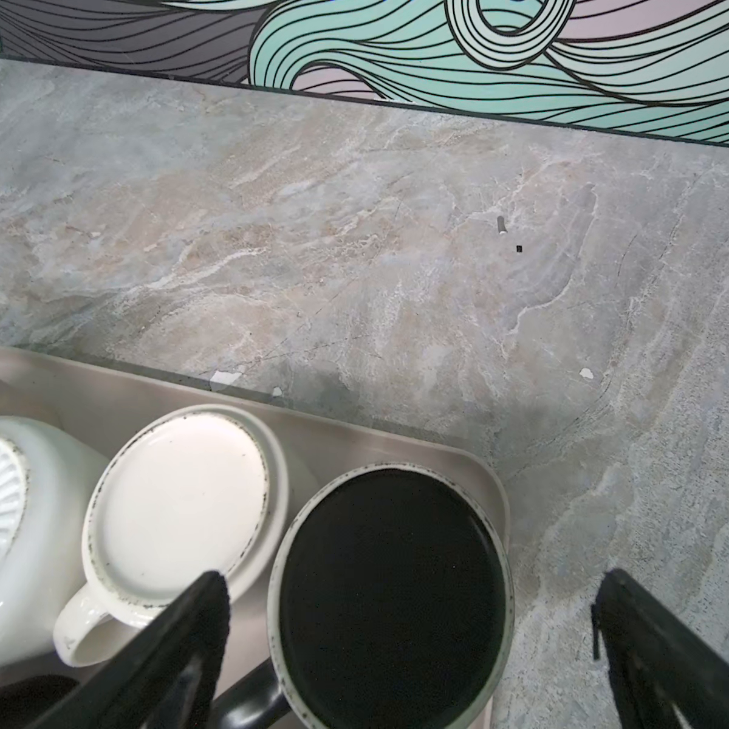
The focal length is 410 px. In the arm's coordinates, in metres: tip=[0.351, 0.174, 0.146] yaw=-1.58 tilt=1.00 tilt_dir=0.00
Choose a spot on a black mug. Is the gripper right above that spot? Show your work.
Black mug: at (391, 644)
Where the gripper would land: (407, 599)
Error right in the image ≈ -0.005 m
Error up in the image ≈ -0.011 m
Image right, in the arm's axes = (cos(yaw), sin(yaw)) = (cos(-1.58), sin(-1.58)) = (-0.009, -1.000)
Image up, in the arm's axes = (-sin(yaw), cos(yaw)) = (1.000, -0.009)
Move = error right * image right + error up * image up = -0.005 * (-0.009, -1.000) + (-0.011) * (1.000, -0.009) = (-0.011, 0.005) m
Target = tip + move = (0.351, 0.174) + (-0.011, 0.005) = (0.340, 0.179) m
Length of the move = sqrt((-0.011)^2 + 0.005^2) = 0.012 m
Lined up (within 0.02 m)? 0.012 < 0.02, so yes
